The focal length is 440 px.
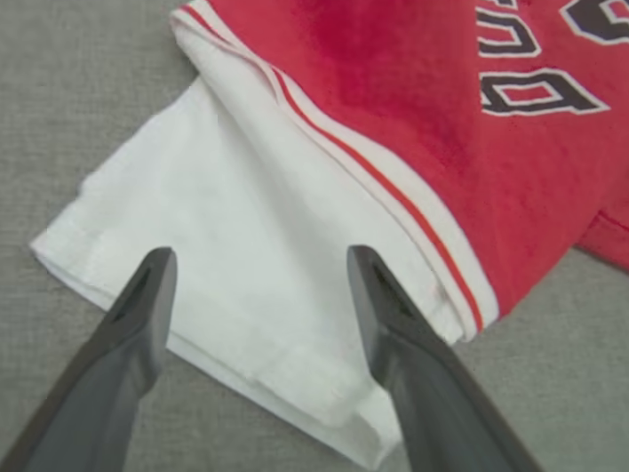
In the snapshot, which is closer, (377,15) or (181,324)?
(181,324)

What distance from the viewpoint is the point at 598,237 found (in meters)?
0.197

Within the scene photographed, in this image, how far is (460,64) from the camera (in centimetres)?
14.9

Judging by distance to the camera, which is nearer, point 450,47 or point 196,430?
point 196,430

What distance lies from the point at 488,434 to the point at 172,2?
18.8 centimetres

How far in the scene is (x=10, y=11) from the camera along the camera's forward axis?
5.78 inches

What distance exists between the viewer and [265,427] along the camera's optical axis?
5.07 inches

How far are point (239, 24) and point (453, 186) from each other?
3.85 inches

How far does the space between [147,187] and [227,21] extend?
0.071 meters

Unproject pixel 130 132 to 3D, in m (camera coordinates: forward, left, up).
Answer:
(0.145, 0.064, 0.036)

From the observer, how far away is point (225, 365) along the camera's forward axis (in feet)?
0.416

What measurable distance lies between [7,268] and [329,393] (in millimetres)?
101

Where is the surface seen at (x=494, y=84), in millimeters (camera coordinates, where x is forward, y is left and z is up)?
(182, -73, 62)

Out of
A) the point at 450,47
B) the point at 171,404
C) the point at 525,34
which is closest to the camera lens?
the point at 171,404

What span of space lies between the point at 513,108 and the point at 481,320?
0.090m

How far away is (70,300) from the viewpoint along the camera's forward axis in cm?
12.1

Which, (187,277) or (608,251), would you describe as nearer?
(187,277)

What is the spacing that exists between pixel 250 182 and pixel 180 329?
53 mm

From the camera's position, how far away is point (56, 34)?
0.150 meters

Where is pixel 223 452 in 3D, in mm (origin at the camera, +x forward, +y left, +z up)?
(122, 26, -62)

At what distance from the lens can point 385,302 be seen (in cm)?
8.7

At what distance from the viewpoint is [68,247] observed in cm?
12.2

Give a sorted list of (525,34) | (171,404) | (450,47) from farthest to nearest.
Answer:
(525,34) → (450,47) → (171,404)
